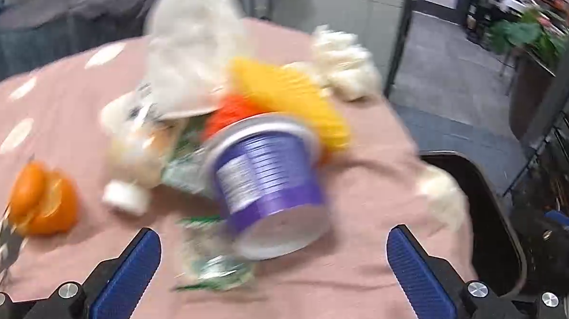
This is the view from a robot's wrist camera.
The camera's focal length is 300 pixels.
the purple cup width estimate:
5.9 centimeters
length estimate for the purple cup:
9.1 centimeters
